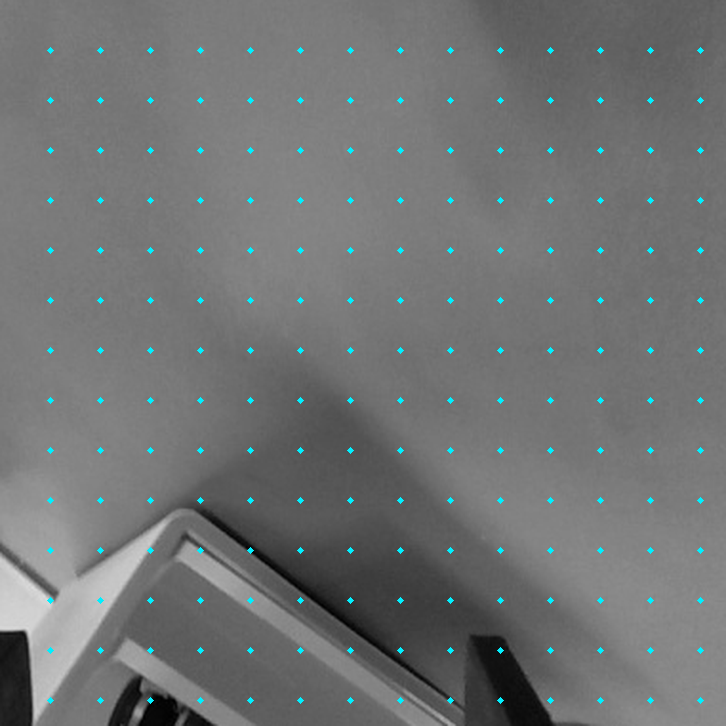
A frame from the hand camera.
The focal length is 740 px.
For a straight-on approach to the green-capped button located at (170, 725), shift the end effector 6.4 centimeters to the left and 16.0 centimeters down.
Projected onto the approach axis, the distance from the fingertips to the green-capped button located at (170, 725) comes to 26.4 centimeters.
